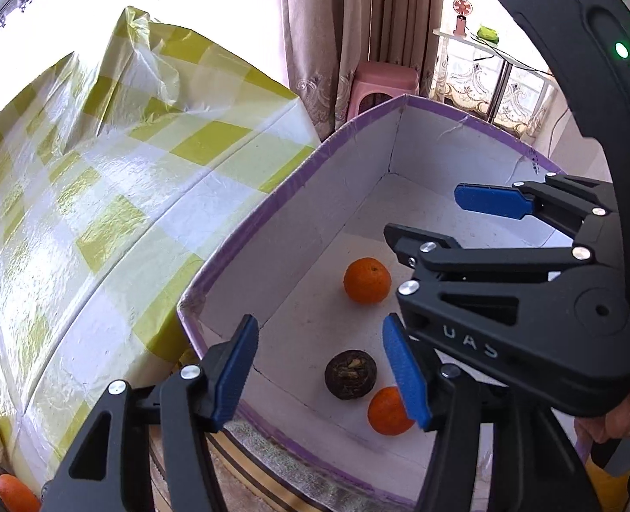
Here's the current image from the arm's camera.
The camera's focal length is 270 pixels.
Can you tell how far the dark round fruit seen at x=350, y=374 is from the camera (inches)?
7.0 in
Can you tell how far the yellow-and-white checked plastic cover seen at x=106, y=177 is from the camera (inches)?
7.5 in
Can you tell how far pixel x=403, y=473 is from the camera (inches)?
5.8 in
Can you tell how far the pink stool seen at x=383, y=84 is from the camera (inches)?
34.9 in
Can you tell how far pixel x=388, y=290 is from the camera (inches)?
8.7 in
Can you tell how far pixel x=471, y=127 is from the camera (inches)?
9.2 in
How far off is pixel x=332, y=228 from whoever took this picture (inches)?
10.2 in
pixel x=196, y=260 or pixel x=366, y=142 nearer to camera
pixel x=196, y=260
